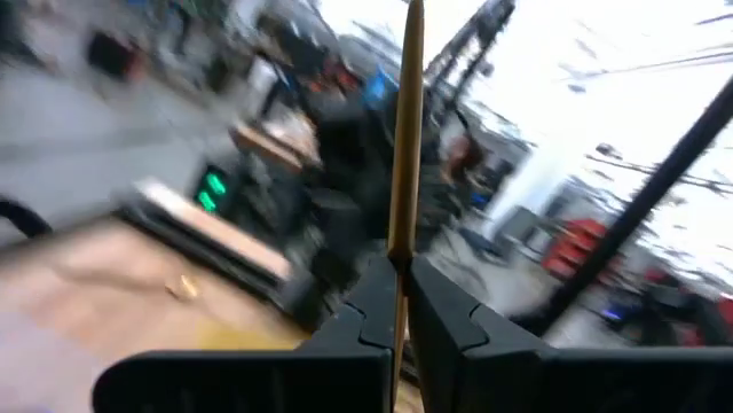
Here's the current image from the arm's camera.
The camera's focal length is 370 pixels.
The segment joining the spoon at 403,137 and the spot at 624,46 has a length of 15 ft.
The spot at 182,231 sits 2 ft from the camera.
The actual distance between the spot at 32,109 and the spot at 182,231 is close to 9 ft.
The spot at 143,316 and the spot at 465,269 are 13 ft apart.
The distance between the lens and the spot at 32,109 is 8 ft.
